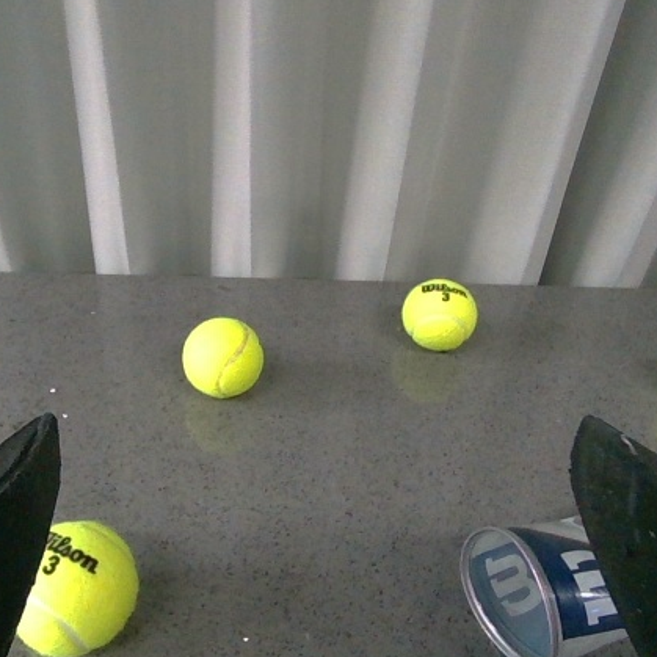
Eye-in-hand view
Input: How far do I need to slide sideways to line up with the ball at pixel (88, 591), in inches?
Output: 3.6 inches to the left, more or less.
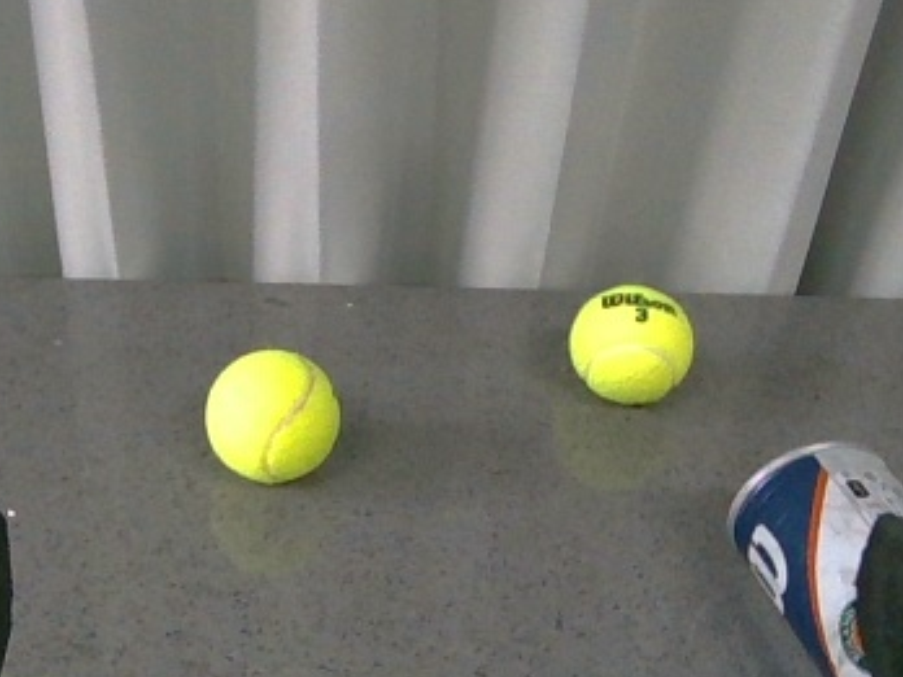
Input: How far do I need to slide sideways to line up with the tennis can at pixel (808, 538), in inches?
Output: 6.6 inches to the right, more or less.
